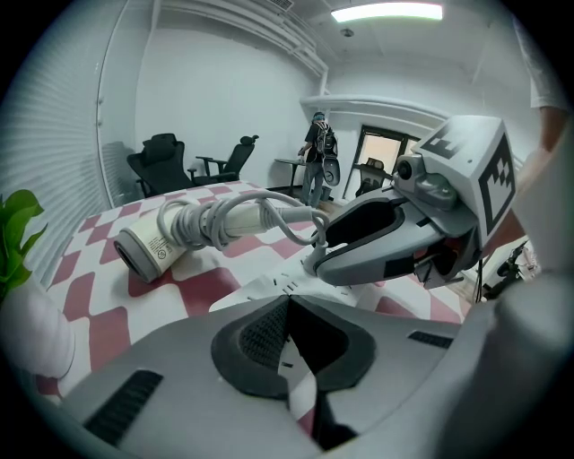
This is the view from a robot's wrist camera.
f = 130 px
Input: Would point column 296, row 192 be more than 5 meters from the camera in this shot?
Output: no
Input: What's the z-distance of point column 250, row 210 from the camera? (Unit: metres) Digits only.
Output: 0.11
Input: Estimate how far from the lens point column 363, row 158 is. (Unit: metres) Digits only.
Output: 2.51
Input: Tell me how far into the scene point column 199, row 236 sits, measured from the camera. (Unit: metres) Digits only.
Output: 0.12
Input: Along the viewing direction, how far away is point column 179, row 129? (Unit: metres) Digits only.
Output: 1.26
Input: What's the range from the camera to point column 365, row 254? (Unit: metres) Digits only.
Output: 0.09
